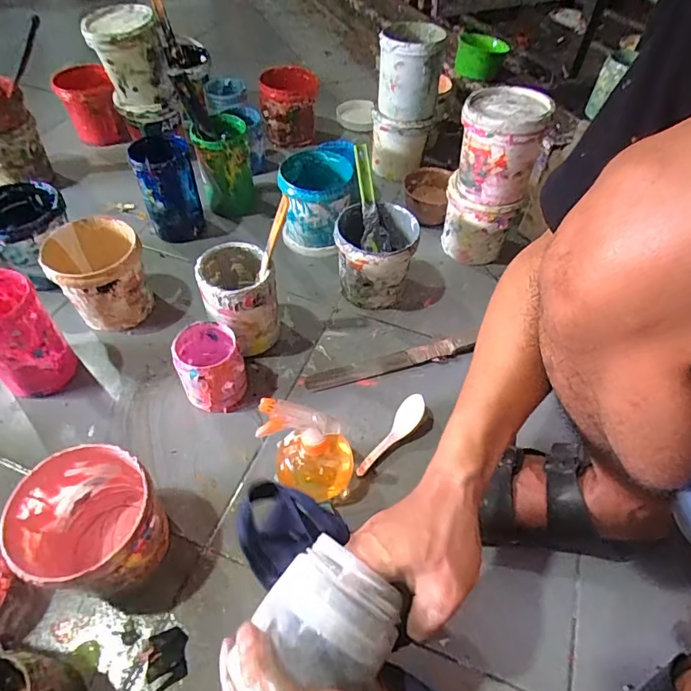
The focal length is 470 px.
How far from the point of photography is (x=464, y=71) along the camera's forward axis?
39.77 inches

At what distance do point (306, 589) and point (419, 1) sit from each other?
54.93 inches

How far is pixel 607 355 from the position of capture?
25.1 cm

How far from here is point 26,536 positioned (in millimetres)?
456

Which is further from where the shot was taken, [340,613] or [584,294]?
[340,613]

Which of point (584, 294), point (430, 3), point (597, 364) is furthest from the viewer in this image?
point (430, 3)

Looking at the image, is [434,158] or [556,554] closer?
[556,554]

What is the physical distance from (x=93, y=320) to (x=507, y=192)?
2.114 ft

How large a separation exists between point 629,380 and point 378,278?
0.554 metres

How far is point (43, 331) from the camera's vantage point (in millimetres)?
589

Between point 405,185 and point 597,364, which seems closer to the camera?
point 597,364

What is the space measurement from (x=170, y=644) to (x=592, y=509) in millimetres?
448

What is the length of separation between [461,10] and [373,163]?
2.246 feet

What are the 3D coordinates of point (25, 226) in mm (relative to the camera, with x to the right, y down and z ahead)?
(-466, -173, 684)

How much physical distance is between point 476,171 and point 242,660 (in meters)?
0.665

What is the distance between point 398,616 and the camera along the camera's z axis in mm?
302

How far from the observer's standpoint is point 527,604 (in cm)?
51.0

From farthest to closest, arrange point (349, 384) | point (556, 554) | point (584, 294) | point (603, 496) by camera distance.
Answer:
point (349, 384)
point (556, 554)
point (603, 496)
point (584, 294)

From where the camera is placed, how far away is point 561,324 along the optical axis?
0.844 ft

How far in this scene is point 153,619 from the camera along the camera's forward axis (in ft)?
1.541

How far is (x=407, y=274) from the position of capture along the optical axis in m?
0.795

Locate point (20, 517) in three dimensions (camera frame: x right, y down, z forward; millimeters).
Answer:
(-313, 166, 453)

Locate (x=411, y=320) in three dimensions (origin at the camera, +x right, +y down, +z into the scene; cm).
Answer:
(10.3, -3.9, 74.1)
